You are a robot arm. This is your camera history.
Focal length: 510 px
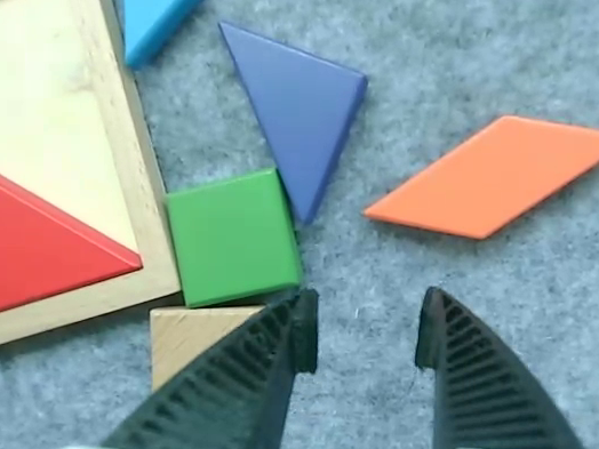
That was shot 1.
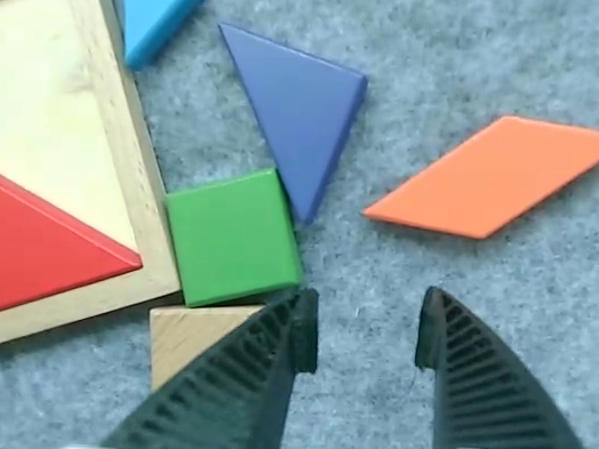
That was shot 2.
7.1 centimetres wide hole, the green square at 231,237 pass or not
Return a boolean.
True
